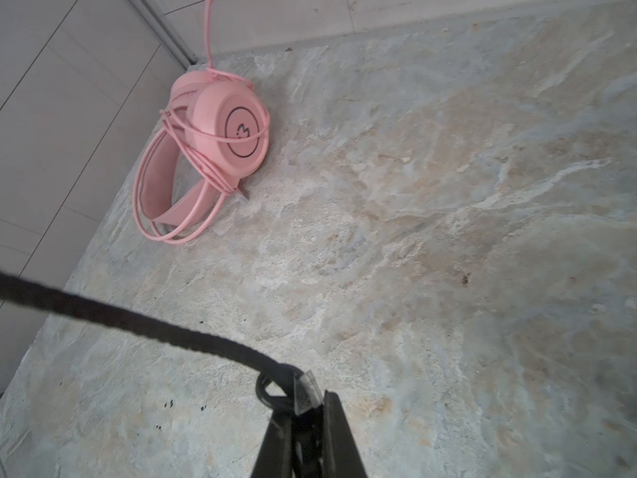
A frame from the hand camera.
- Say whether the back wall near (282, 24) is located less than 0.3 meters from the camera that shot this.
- nope
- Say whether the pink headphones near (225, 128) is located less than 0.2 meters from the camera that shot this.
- nope
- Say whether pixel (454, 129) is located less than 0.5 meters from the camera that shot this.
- yep
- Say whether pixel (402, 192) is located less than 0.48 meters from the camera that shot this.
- yep
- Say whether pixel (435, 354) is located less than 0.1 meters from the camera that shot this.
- nope
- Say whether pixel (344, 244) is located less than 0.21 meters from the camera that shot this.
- nope
